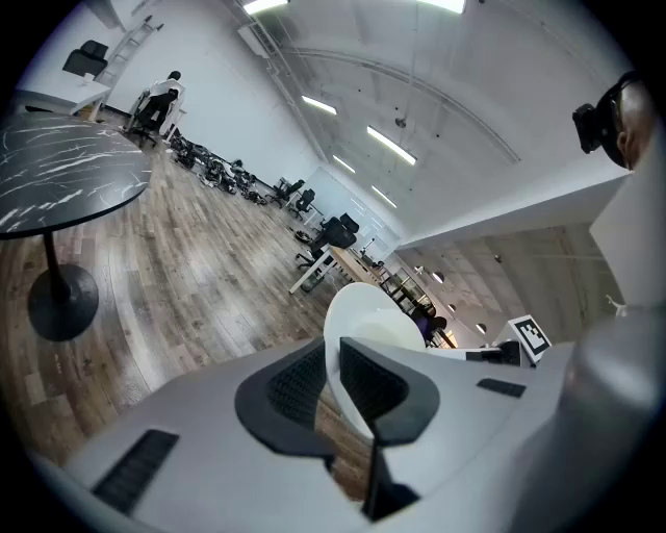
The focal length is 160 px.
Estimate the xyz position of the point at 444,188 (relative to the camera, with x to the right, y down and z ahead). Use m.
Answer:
(3.011, -1.992, 3.395)

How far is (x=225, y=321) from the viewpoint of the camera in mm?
954

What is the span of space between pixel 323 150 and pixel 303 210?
2915 millimetres

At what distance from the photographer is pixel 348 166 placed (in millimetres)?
5824

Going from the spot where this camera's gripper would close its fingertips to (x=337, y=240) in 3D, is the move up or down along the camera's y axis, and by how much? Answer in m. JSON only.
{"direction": "up", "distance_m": 0.402}

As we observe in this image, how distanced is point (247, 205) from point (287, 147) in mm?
3900

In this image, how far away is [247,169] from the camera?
4.551m

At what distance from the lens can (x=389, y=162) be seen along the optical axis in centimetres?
457.7

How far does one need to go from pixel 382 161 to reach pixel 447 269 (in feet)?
16.320

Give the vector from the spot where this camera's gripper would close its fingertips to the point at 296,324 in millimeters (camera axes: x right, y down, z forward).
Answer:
(-363, 557, 1397)

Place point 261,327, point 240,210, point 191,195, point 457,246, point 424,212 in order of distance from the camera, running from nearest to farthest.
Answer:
point 261,327, point 191,195, point 240,210, point 457,246, point 424,212

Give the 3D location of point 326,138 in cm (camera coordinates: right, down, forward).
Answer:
(-20.0, -509.2, 539.4)

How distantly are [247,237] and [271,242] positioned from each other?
527mm

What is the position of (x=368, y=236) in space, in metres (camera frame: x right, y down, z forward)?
(1.431, -1.033, 5.814)

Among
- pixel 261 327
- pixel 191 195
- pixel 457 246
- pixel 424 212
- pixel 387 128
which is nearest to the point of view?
pixel 261 327

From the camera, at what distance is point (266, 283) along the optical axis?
1654mm

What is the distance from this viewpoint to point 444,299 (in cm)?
577.6

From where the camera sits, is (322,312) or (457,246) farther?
(457,246)

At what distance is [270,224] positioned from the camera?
10.130ft

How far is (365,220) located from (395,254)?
1827 mm

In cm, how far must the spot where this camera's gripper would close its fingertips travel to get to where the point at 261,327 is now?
129.1

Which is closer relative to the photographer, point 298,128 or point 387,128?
point 387,128

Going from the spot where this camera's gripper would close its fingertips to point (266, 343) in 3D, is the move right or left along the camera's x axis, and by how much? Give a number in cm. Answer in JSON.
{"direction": "left", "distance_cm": 50.4}

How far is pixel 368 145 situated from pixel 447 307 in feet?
23.246

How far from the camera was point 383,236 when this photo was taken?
5.749 m

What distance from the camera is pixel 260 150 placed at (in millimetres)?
4356
